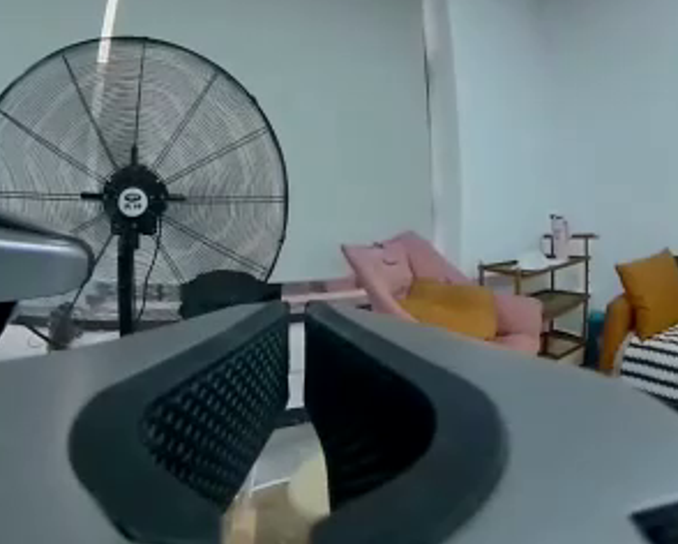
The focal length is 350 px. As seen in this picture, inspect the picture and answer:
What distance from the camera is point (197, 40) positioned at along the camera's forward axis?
4.142 ft

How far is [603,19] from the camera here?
5.307 feet

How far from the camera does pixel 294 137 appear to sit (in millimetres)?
1563

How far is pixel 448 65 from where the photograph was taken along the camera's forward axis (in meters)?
1.667

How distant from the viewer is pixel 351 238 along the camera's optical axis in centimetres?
180.4

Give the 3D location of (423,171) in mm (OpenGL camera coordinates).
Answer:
(484, 542, -1906)

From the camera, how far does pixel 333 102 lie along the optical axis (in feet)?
5.269

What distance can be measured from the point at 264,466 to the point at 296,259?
0.889 meters

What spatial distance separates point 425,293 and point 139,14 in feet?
5.906

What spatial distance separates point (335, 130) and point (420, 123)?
1.796 feet

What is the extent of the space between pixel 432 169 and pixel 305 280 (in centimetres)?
94.6

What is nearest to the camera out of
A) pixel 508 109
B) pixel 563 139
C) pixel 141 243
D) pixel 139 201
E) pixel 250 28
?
pixel 139 201

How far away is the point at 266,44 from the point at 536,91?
1.787 meters

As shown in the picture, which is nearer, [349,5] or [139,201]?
[139,201]

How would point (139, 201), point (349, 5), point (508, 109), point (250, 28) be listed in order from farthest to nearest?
point (508, 109) → point (349, 5) → point (250, 28) → point (139, 201)

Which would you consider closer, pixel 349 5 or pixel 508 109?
pixel 349 5

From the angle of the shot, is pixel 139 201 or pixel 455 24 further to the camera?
pixel 455 24

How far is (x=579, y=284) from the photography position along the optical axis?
2.084m

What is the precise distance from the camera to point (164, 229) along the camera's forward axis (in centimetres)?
81.3

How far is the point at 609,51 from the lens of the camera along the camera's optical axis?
5.469 ft

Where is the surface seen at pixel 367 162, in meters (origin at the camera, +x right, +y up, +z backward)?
(0.157, 0.554, -1.750)

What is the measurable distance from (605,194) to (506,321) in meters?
1.278

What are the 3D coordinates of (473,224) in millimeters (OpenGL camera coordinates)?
(723, 224, -1847)
